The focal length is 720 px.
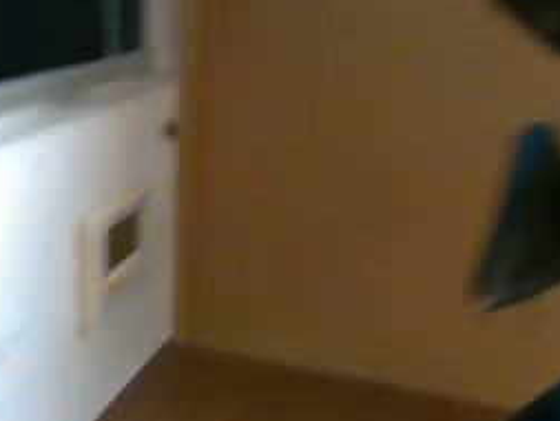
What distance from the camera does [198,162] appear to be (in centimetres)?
97.6

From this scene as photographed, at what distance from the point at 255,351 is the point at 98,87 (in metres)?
0.430

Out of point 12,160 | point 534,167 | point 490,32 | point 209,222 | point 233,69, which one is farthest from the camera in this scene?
point 209,222

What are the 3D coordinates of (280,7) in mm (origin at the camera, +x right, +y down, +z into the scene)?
(3, -239, 874)

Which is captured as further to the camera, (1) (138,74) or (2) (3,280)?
(1) (138,74)

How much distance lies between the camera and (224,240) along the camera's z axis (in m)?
1.000

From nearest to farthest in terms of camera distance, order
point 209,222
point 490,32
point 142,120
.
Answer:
point 490,32 → point 142,120 → point 209,222

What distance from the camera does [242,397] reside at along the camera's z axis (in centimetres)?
93.4

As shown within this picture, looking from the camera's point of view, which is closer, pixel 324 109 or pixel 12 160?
pixel 12 160

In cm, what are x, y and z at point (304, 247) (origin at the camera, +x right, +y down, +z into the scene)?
(3.5, 4.9, 96.5)

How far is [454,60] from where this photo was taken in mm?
823

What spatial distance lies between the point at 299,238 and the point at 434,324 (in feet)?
0.701

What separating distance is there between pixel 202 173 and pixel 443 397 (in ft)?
1.456

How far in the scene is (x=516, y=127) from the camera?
2.692ft

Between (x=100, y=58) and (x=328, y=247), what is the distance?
0.355m

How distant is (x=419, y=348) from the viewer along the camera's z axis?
37.60 inches

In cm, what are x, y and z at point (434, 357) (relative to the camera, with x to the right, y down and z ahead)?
(21.1, 20.0, 95.2)

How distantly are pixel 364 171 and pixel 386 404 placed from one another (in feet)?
1.013

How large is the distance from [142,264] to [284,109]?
0.260 m

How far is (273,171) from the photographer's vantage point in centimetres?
94.4

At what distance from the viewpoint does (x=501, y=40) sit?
2.615 feet

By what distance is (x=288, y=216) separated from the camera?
958 millimetres

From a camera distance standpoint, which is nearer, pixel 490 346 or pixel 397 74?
pixel 397 74
